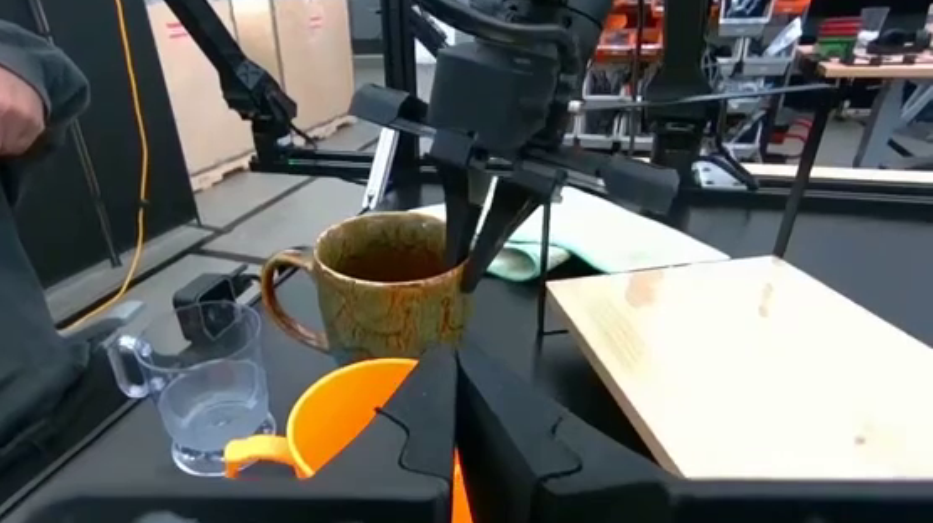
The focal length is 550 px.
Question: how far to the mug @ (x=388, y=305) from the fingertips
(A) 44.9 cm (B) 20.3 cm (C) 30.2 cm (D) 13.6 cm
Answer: B

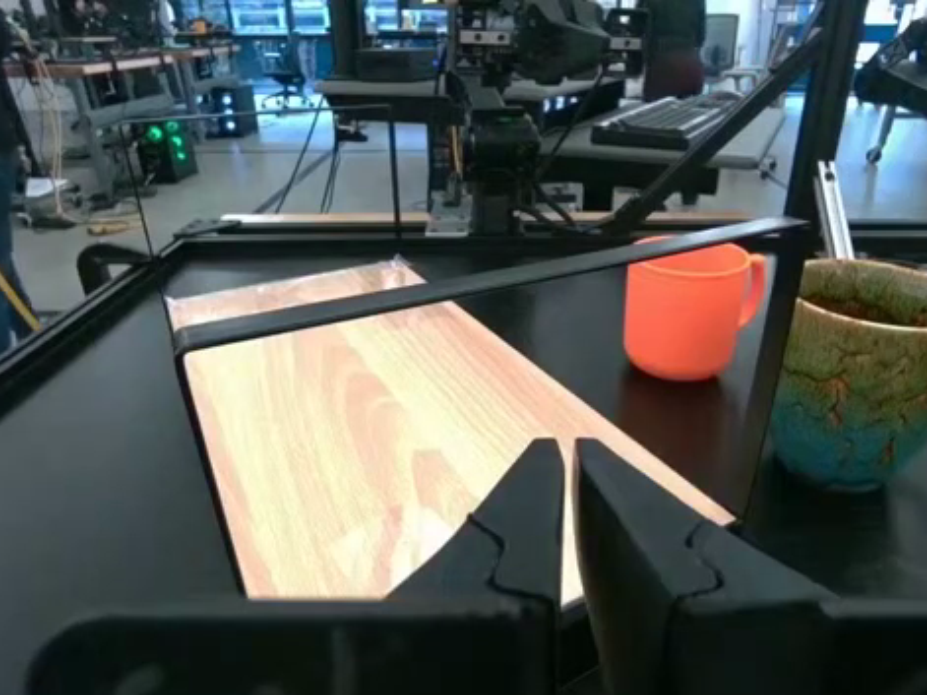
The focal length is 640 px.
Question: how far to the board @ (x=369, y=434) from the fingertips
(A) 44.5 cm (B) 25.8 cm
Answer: B

